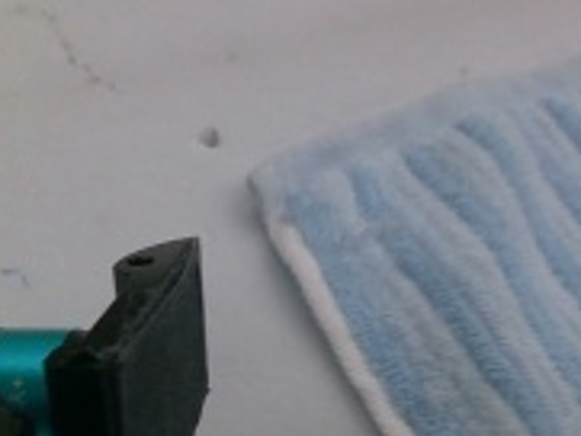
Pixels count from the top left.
In this image, point 412,309 is behind point 8,347 by roughly 0.078 m.
The distance from the camera to point 229,421 comes out to 0.134 m.
Measured in 3D, the distance from point 11,235 to point 8,347 is 0.082 m.
The camera is separated from point 33,302 by 0.145 m.
Looking through the camera, point 521,129 is about 0.201 m away.
Along the camera's viewing axis, point 463,421 is 0.140 m out.
The estimated depth of point 11,235 from the camera is 0.155 m.
